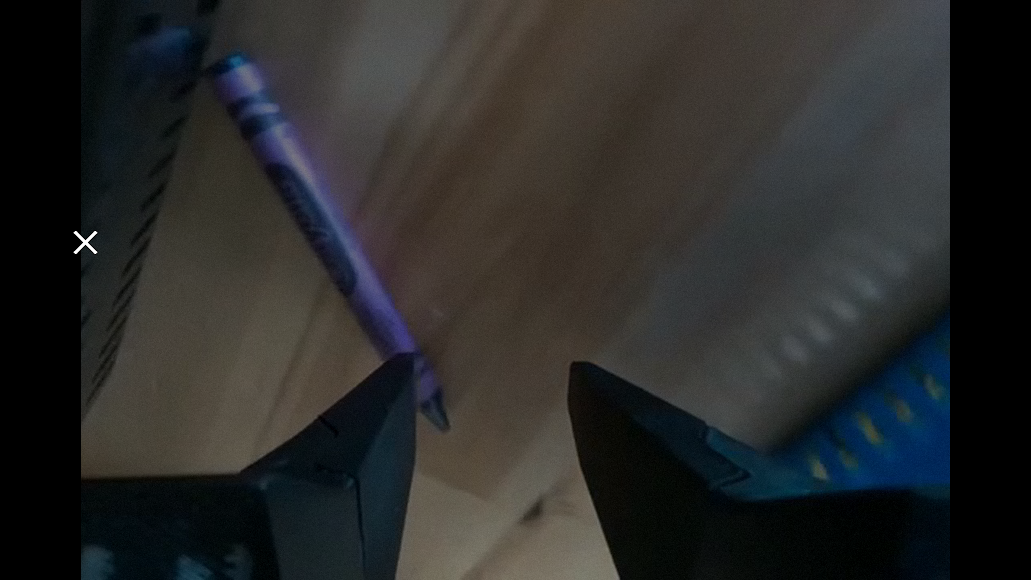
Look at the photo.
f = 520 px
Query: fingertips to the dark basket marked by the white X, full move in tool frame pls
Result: left 5.6cm, up 3.9cm, back 3.5cm
